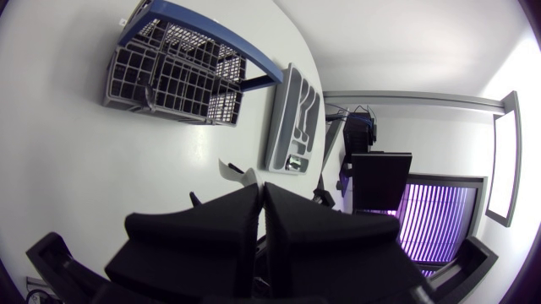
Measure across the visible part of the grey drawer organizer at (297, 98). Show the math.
Actual size ~ 35.4 cm
Opposite edges: (285, 172), (302, 75)
Size in pixels = sqrt((302 - 285)**2 + (172 - 75)**2) = 98 px
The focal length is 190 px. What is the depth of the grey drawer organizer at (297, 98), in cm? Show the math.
Distance = focal length * actual size / size in pixels = 190 * 35.4 / 98 = 68.6 cm
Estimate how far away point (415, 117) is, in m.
1.689
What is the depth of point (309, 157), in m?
0.781
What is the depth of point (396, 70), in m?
0.897
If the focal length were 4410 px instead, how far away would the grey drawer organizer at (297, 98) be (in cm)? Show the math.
Distance = focal length * actual size / size in pixels = 4410 * 35.4 / 98 = 1593.0 cm
